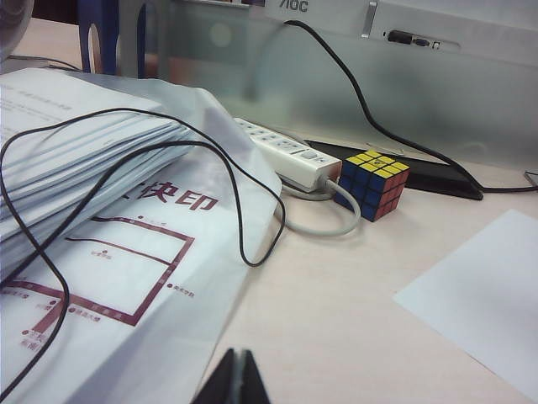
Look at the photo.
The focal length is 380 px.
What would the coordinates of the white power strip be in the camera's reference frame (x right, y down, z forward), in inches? (1.4, -1.6, 17.6)
